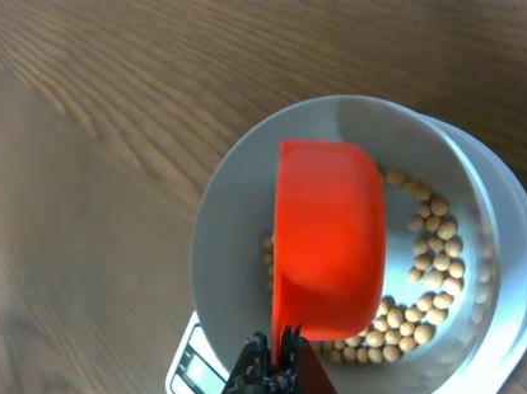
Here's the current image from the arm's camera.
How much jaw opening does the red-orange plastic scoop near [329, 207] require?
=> 1.2 inches
